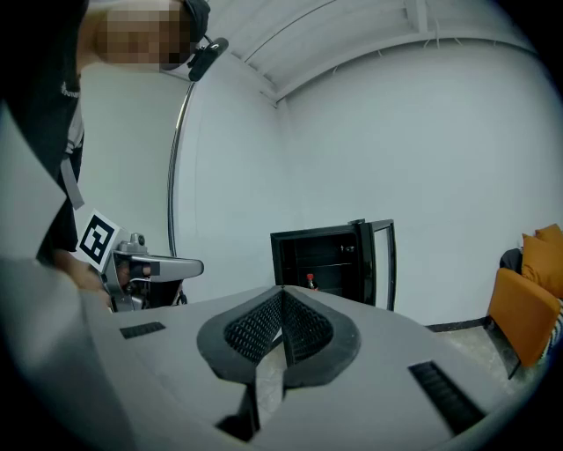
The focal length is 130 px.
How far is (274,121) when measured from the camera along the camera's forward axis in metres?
1.356

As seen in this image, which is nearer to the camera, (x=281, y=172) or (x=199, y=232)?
(x=199, y=232)

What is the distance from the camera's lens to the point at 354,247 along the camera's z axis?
0.523 metres

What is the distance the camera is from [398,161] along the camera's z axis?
806 mm

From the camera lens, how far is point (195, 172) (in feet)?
2.312

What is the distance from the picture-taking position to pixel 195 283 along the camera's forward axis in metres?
0.635

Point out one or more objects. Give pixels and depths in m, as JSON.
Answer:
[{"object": "bottle", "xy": [310, 283], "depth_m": 0.589}]

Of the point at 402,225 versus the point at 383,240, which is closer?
the point at 383,240

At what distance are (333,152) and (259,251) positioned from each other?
1.118m

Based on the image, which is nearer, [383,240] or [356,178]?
[383,240]

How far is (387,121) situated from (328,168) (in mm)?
704

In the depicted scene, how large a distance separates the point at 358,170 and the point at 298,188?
23.40 inches

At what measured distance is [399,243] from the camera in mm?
841

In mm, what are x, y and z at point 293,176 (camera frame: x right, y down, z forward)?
(116, -504, 1364)

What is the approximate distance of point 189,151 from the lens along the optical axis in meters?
0.675

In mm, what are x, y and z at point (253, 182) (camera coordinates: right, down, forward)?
(-235, -337, 1046)

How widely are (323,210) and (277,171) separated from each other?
599 mm

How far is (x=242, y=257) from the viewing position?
89.0 centimetres
